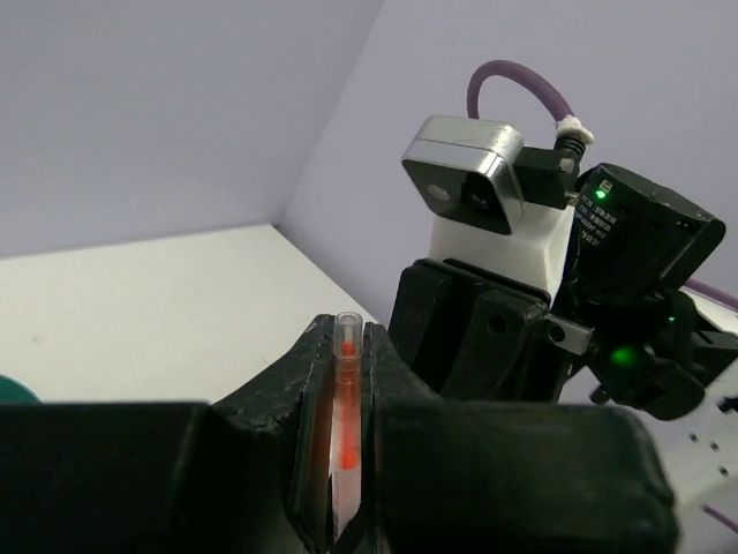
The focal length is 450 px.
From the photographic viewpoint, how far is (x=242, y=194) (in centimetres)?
84.5

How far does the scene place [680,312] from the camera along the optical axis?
227 mm

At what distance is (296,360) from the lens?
0.342 ft

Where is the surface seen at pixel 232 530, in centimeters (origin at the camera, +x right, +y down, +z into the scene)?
(-1.6, 3.0, 5.3)

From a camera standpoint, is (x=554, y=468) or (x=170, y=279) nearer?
(x=554, y=468)

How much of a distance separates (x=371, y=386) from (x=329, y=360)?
27mm

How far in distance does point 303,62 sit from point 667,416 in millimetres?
709

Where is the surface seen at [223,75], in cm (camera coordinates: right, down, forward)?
(-20.8, -29.2, 64.1)

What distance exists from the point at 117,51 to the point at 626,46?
0.676m

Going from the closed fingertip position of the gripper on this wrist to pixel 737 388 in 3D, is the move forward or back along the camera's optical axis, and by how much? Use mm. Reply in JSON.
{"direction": "forward", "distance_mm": 105}

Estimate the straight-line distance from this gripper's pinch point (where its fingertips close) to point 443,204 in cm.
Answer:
6.4

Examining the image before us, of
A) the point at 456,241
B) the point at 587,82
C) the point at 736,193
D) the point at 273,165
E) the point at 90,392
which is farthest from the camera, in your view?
the point at 273,165

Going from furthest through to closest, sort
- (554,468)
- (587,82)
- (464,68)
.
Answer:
(464,68) > (587,82) > (554,468)

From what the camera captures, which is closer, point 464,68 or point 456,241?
point 456,241

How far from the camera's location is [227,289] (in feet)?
2.434

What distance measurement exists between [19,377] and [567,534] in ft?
1.904

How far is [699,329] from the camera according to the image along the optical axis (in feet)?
0.839

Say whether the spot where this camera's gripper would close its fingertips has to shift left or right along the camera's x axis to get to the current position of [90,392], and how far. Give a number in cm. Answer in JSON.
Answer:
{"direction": "left", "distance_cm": 29.8}

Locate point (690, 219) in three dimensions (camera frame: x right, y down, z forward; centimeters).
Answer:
(13.5, -2.6, 18.9)

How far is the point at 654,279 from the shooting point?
0.670 ft

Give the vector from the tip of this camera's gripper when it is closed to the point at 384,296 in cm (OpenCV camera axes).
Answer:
(3.8, 1.4, 78.2)

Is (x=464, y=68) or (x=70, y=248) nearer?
(x=70, y=248)

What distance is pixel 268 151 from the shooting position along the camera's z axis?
0.818 metres

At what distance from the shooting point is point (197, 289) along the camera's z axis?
27.78 inches

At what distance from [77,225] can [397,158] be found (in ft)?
1.781

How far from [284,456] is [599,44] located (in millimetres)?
786

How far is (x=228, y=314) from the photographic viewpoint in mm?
694
